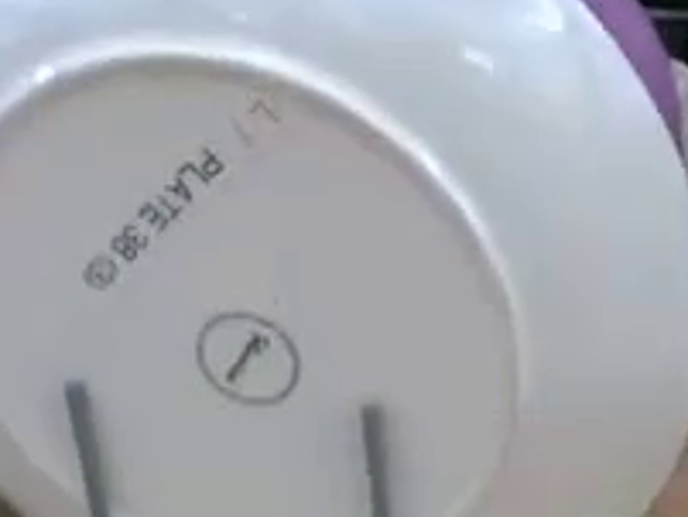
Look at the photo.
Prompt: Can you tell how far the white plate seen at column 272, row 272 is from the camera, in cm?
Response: 27.0 cm

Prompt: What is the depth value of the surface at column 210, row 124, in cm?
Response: 25.9 cm

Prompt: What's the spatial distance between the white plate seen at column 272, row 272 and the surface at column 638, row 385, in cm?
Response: 9.3 cm

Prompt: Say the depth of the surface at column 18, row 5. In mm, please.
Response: 264 mm

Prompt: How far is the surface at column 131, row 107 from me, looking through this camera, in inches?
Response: 10.3 in

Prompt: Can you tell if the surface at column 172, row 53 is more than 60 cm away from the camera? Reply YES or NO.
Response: NO

